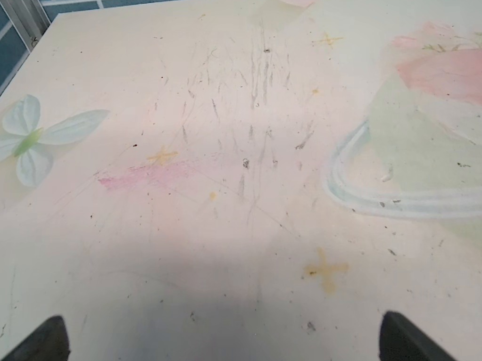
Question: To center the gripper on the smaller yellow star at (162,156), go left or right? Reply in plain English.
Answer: Compared with the jaws, the smaller yellow star at (162,156) is off to the left.

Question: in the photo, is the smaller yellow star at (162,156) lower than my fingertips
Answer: No.

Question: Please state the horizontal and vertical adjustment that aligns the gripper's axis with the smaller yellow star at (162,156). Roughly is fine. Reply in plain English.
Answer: The in-plane displacement from the gripper axis to the smaller yellow star at (162,156) amounts to 43 mm to the left and 32 mm down.

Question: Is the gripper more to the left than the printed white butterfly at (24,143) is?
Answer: No.

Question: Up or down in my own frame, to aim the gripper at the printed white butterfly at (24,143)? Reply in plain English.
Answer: In the gripper frame, pointing straight at the printed white butterfly at (24,143) requires the gripper to move down.

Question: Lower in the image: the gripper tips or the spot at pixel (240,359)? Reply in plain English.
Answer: In the image, the spot at pixel (240,359) appears lower than the gripper tips.

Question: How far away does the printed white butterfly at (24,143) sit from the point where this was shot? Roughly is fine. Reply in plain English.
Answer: In this image, the depth of the printed white butterfly at (24,143) is roughly 280 mm.

